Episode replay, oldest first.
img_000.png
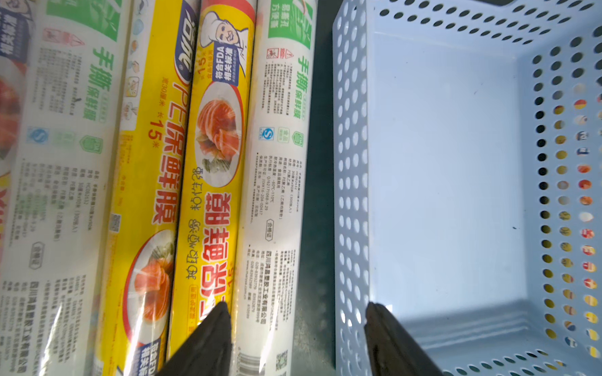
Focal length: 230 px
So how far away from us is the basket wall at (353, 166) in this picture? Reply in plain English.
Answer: Looks like 15.7 cm.
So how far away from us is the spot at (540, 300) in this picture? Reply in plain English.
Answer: 24.3 cm from the camera.
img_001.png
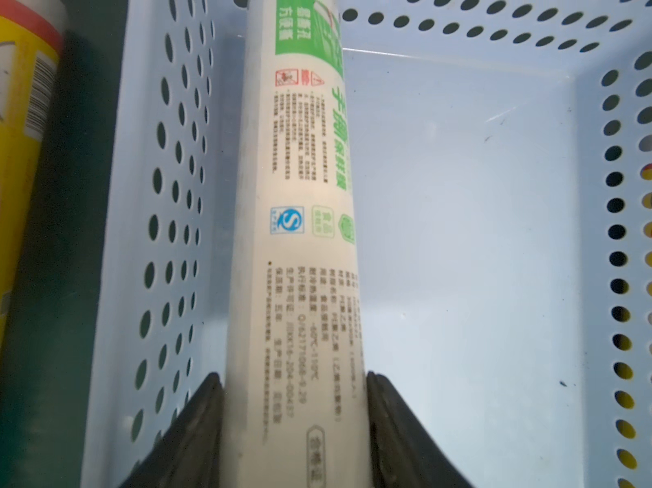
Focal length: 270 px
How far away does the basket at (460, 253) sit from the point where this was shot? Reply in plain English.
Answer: Somewhere near 17.2 cm.
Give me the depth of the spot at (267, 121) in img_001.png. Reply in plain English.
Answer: Approximately 9.3 cm.
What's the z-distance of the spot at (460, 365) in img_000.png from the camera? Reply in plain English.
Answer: Around 21.8 cm.
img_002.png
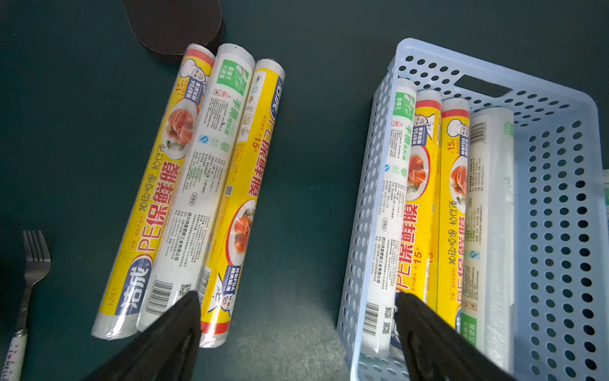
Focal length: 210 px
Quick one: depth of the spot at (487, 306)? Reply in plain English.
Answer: Estimated at 23.0 cm.
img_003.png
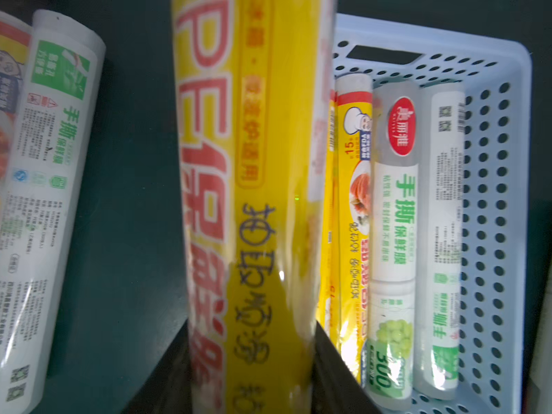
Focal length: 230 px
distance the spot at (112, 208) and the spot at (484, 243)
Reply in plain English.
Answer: Roughly 36.0 cm in a straight line.
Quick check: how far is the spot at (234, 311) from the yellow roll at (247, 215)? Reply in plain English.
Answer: Roughly 2.4 cm in a straight line.
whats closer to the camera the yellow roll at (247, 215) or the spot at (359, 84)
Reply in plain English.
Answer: Pretty sure it's the yellow roll at (247, 215).
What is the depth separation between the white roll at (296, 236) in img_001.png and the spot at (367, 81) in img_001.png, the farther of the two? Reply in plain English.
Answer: It's 7.9 cm farther away.
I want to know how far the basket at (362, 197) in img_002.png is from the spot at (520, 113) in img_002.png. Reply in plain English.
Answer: About 23.6 cm apart.
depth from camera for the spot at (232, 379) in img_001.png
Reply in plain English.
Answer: I'd say 8.0 cm.
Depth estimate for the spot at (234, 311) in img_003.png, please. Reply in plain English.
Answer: Its depth is about 6.0 cm.
